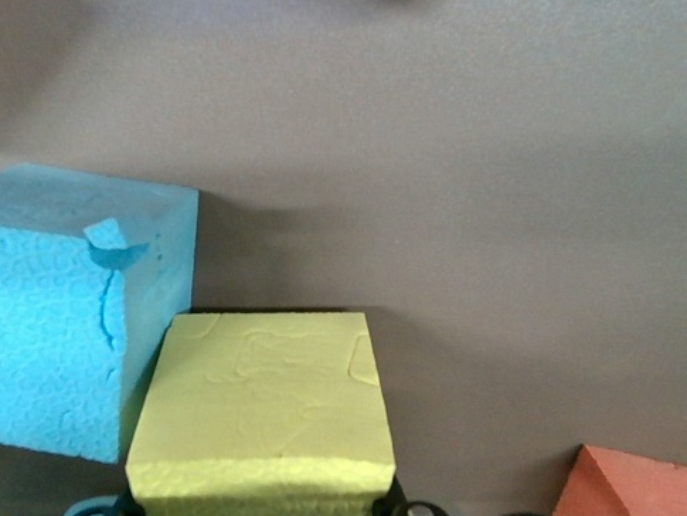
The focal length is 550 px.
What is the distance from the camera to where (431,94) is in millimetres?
164

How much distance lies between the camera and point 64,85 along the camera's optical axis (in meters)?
0.164

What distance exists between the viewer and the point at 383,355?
0.190 m

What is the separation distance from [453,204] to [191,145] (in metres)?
0.084

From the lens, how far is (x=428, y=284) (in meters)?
0.182

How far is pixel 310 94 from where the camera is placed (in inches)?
6.46

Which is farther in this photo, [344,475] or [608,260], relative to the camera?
[608,260]

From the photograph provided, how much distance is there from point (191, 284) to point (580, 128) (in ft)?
0.429

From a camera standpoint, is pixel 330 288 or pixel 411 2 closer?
pixel 411 2

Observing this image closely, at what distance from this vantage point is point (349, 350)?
0.156 m

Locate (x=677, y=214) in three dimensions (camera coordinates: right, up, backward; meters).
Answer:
(0.102, 0.013, -0.174)

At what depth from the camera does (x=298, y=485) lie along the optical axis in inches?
4.66

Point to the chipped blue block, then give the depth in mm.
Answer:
(26, 305), 120 mm

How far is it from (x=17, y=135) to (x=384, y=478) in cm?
15.2

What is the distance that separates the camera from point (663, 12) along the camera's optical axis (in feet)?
0.513

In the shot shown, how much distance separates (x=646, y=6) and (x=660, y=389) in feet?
0.399

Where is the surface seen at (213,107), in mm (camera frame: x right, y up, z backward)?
(-40, 46, -165)

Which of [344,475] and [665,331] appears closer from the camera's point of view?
[344,475]
